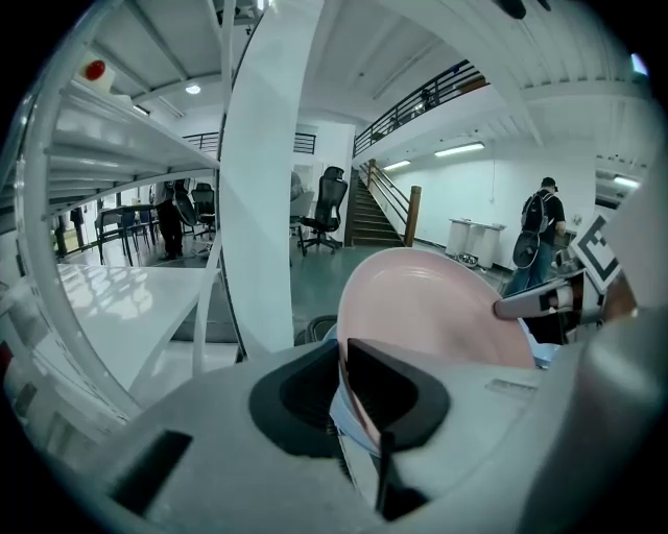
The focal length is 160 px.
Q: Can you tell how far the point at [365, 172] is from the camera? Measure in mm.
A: 4698 mm
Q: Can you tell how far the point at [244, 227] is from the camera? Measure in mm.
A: 422 mm
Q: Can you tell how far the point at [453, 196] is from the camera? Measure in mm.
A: 3117 mm
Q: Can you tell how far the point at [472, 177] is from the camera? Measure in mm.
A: 2575 mm
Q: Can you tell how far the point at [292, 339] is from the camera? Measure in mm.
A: 633 mm
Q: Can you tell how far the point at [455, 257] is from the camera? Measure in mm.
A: 2523 mm
